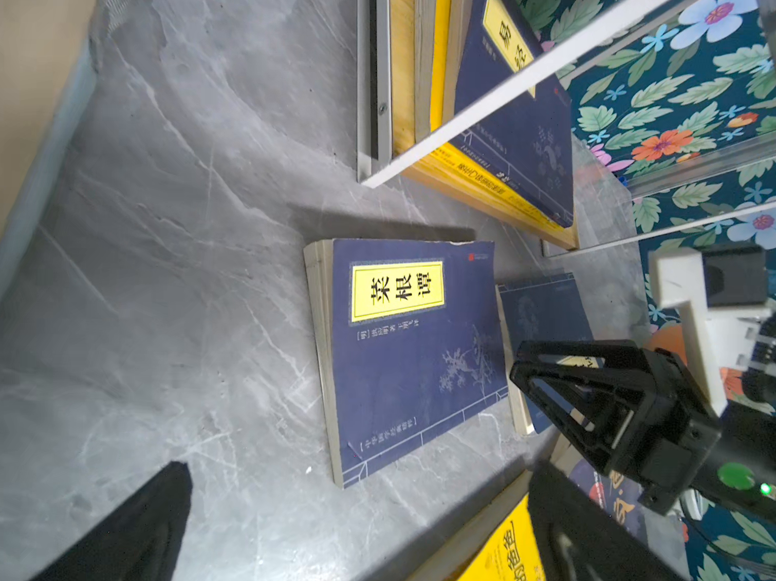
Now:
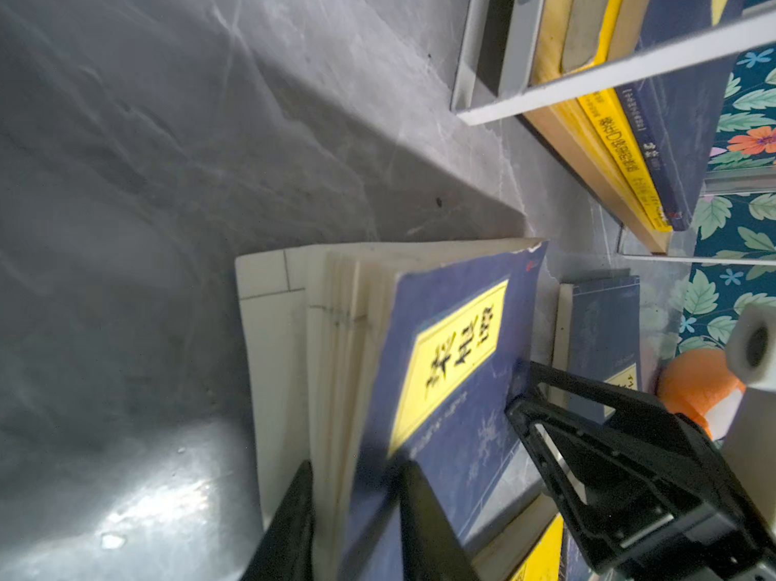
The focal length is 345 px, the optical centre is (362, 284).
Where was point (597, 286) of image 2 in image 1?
[525, 283]
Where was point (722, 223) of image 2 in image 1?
[656, 218]
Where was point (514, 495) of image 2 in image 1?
[494, 469]
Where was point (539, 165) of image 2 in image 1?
[442, 203]
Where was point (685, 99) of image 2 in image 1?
[523, 140]
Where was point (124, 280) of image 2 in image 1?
[165, 308]
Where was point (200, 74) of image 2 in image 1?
[195, 194]
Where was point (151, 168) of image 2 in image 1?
[174, 246]
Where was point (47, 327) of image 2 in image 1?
[128, 336]
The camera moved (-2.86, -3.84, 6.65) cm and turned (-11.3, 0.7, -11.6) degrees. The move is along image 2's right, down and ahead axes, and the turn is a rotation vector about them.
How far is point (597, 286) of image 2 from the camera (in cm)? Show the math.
Same point in image 1: (525, 283)
Lens distortion: small
Corrected for the turn = (525, 283) rotated by (11.3, -0.7, 11.6) degrees = (525, 248)
Parallax in x = 525 - 597 = -72 px
Pixels from centre = 525 - 362 = 163 px
Depth = (focal length * move right - pixels from centre * move ahead) / parallax = (345 * (-2.86) - 163 * 6.65) / (-72) = (-986.7 - 1083.95) / (-72) = -2070.65 / (-72) = 28.8 cm
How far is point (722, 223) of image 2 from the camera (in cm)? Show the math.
Same point in image 1: (656, 218)
Lens distortion: small
Corrected for the turn = (656, 218) rotated by (11.3, -0.7, 11.6) degrees = (675, 209)
Parallax in x = 675 - 722 = -47 px
Pixels from centre = 675 - 362 = 313 px
Depth = (focal length * move right - pixels from centre * move ahead) / parallax = (345 * (-2.86) - 313 * 6.65) / (-47) = (-986.7 - 2081.45) / (-47) = -3068.15 / (-47) = 65.3 cm
